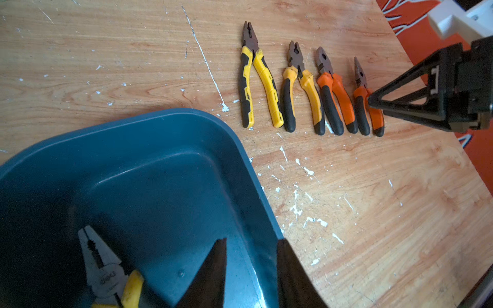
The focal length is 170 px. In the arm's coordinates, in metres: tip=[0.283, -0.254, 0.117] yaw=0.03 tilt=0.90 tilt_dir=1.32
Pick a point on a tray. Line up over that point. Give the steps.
Tray: pixel (159, 173)
Going straight down, the gripper lands at: (218, 236)
Error right in the picture ≈ -0.065 m
Error up in the picture ≈ 0.058 m
Picture right, in the arm's axes = (cos(yaw), sin(yaw)) = (cos(0.03), sin(0.03)) = (1.000, 0.030)
Picture up, in the arm's axes = (-sin(yaw), cos(yaw)) = (-0.030, 1.000)
Move = error right × picture right + error up × picture up = -0.065 × (1.000, 0.030) + 0.058 × (-0.030, 1.000) = (-0.067, 0.056) m
New position = tip + move = (0.283, -0.254) + (-0.067, 0.056) = (0.216, -0.198) m
Length of the move = √((-0.067)² + 0.056²) = 0.087 m
Already lined up (within 0.02 m)? 0.087 ≥ 0.02, so no
